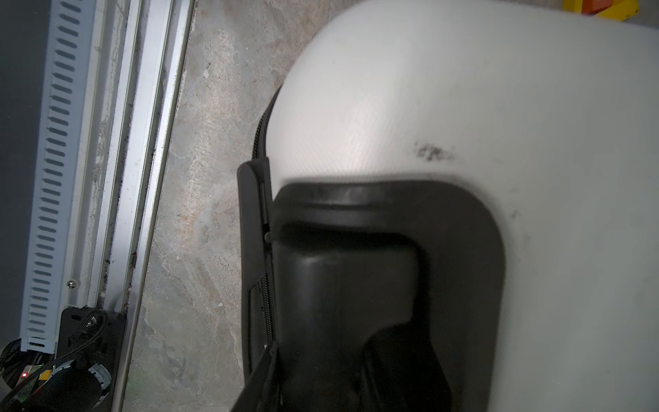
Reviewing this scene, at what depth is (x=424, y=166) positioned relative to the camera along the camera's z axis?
0.06m

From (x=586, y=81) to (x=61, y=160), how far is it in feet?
1.41

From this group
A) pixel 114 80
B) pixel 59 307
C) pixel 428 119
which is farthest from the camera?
pixel 59 307

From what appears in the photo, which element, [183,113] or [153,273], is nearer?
[183,113]

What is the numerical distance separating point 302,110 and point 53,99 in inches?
14.30

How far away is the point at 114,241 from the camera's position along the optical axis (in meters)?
0.29

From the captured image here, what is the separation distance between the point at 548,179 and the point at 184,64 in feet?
1.13

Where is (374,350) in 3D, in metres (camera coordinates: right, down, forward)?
(0.015, 0.036, 0.065)

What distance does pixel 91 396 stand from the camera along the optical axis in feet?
0.98

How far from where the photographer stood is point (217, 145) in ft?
0.96

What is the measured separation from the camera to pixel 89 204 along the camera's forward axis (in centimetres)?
28.2

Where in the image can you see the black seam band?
(265, 303)

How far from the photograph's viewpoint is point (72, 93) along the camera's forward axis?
26.0 centimetres

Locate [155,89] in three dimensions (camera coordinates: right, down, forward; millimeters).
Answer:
(-197, -138, 273)

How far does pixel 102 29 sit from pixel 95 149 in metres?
0.12

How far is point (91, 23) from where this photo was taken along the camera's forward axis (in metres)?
0.25

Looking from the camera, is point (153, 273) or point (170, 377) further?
point (170, 377)

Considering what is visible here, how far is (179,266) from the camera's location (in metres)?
0.31
